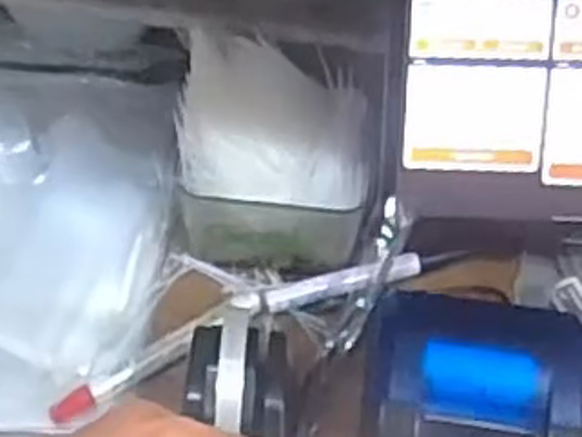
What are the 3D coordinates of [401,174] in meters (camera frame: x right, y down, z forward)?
(0.062, -0.025, 0.609)

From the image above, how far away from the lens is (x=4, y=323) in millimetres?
589

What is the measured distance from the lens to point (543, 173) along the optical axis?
2.004 ft

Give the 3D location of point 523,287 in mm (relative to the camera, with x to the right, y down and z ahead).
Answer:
(142, 43, 671)

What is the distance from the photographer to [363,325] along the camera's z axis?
1.922 ft

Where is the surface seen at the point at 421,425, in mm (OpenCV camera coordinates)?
(64, 104, 537)

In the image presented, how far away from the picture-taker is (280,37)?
25.26 inches

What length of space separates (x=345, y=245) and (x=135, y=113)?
170 mm

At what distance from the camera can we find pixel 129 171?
658 millimetres

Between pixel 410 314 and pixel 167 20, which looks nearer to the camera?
pixel 410 314

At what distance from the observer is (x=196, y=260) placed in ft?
2.183

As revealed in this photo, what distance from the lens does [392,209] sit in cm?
60.1

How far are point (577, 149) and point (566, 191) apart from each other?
0.96 inches

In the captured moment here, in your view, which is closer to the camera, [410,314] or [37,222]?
[410,314]

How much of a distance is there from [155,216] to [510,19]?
0.786 feet

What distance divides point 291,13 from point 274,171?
0.318 feet

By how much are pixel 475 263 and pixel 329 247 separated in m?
0.097

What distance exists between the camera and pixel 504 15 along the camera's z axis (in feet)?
1.947

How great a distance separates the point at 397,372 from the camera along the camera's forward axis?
54.4cm

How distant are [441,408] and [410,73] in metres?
0.187

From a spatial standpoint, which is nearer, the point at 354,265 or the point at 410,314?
the point at 410,314
